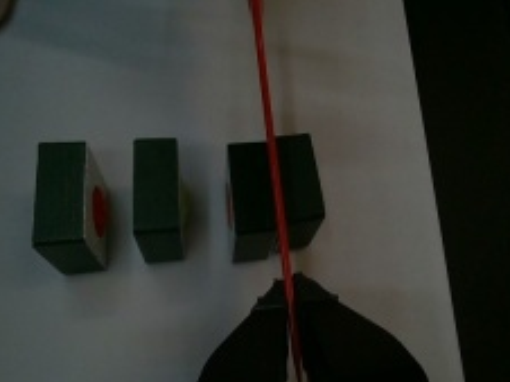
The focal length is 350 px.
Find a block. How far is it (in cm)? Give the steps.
Pixel: (71, 211)
Endpoints: (34, 209), (107, 209)
Span in pixels = 107 - 34 = 73 px
Physical span ≈ 3.1 cm
Depth = focal length · physical span / span in pixels = 350 · 3.1 / 73 = 14.9 cm
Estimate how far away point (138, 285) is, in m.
0.170
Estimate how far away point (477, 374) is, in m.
0.188
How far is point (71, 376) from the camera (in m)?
0.156
